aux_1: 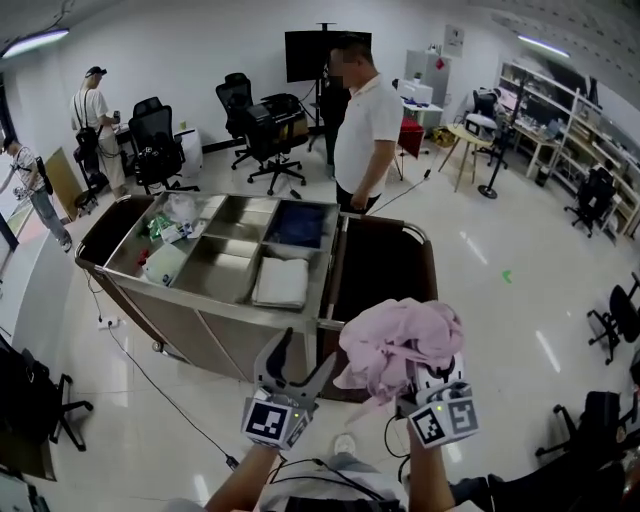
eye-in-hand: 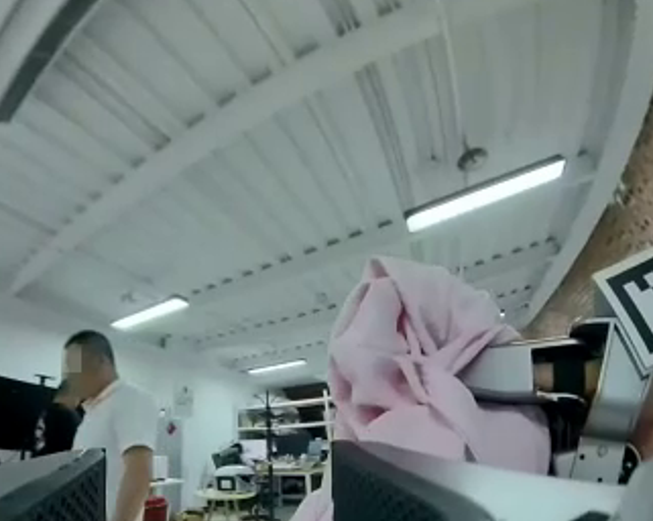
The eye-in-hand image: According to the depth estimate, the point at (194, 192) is 7.0 feet from the camera.
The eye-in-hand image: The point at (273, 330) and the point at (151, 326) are 6.4 feet apart.
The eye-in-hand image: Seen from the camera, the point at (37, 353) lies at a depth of 7.7 feet.
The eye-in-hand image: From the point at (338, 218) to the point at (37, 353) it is 11.9 feet.
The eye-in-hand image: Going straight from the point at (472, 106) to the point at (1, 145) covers 10.3 feet.
